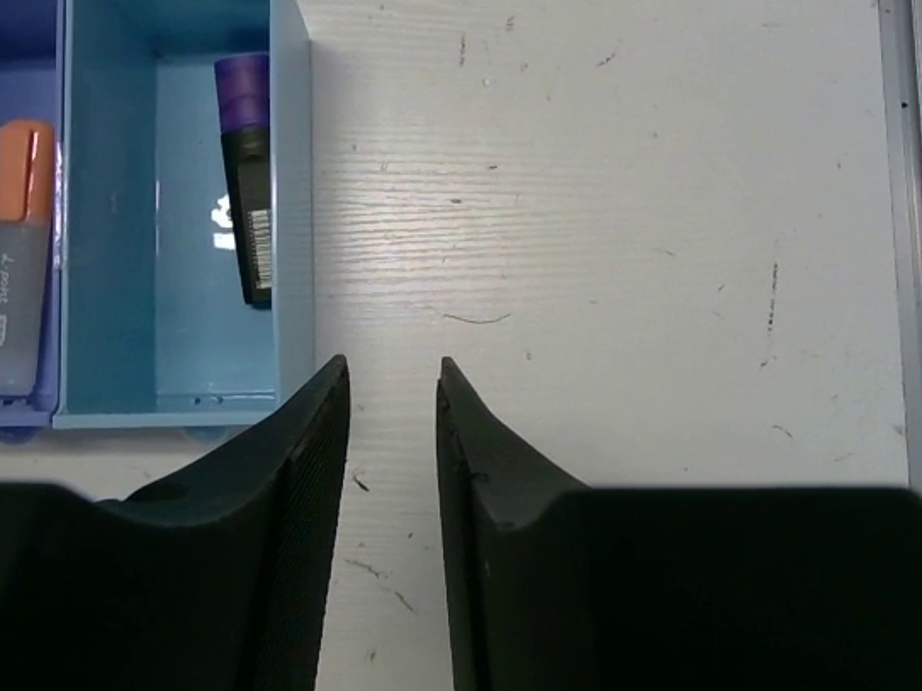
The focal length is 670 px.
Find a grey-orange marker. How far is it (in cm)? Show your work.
Pixel: (16, 280)
Edge pixels: (6, 397), (29, 119)
Size in pixels = sqrt((29 - 6)^2 + (397 - 119)^2) = 279 px
True size ≈ 11.8 cm
Depth = focal length * true size / size in pixels = 670 * 11.8 / 279 = 28.3 cm
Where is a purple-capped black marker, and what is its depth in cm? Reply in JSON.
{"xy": [245, 187], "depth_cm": 27.4}
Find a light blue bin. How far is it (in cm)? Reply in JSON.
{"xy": [150, 306], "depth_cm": 28.3}
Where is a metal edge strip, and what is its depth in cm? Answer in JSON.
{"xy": [916, 187], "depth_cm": 28.8}
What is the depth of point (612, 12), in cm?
29.6
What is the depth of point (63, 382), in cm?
21.7
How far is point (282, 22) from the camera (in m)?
0.235
